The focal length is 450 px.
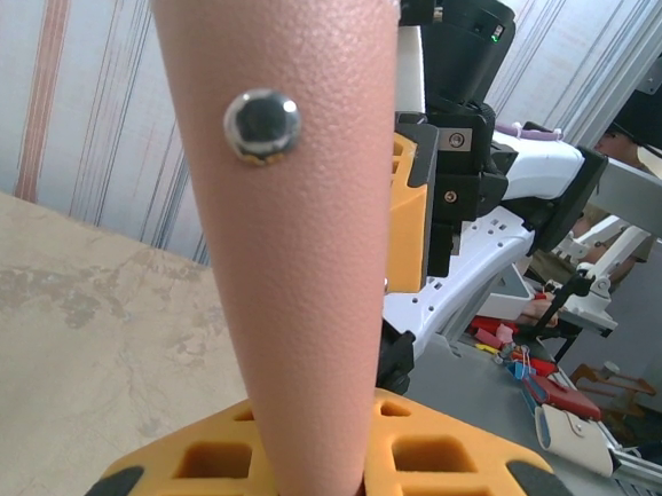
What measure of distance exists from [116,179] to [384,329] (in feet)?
1.660

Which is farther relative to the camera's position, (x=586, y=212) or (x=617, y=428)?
(x=617, y=428)

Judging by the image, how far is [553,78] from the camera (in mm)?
689

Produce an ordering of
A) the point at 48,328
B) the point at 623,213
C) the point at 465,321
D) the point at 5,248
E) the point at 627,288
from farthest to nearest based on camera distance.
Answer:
the point at 627,288
the point at 623,213
the point at 465,321
the point at 5,248
the point at 48,328

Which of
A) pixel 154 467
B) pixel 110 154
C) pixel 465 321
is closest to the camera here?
pixel 154 467

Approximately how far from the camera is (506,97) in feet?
2.286

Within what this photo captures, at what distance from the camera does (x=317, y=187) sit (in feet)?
0.139

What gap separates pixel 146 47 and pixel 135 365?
1.472ft

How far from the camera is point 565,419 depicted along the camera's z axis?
0.691 metres

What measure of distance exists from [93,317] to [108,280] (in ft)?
0.265

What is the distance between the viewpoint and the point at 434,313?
46.0 cm

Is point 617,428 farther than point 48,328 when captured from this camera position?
Yes

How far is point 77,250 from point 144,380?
0.796 feet

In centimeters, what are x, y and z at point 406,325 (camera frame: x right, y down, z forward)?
(7.6, 7.9, 45.6)

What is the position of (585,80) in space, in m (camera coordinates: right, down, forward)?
(0.392, -0.257, 0.692)

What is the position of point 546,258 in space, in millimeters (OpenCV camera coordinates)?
(721, 35, 1511)

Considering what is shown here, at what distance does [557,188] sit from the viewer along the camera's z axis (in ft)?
1.524

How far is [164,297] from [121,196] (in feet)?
0.746

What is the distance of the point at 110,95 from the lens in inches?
25.68

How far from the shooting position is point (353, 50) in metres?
0.041

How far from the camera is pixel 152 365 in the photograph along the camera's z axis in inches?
18.97

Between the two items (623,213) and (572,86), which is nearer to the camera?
(572,86)

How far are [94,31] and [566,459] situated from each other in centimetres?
92.6
